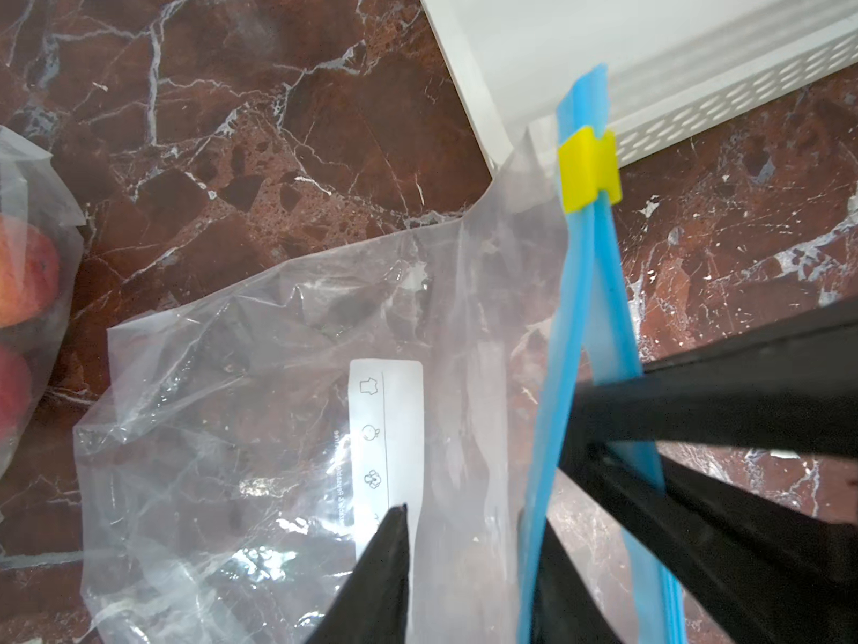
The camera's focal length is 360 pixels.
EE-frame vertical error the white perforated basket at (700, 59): Up by 5 in
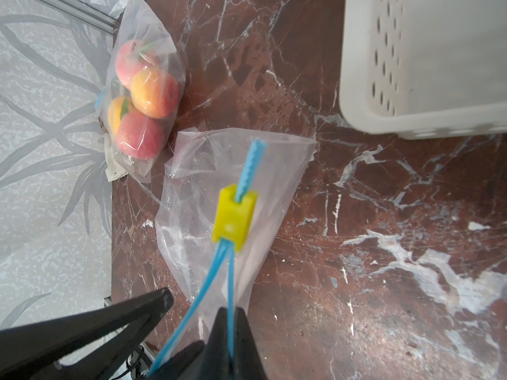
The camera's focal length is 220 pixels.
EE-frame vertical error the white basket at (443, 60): Up by 4 in
